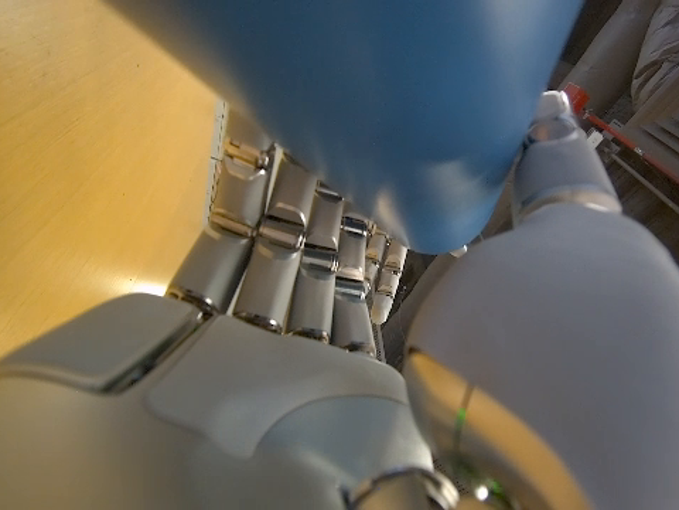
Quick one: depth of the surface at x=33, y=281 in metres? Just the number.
0.329
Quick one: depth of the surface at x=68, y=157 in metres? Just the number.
0.346
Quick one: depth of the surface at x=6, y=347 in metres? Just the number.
0.312
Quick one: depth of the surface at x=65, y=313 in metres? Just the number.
0.398
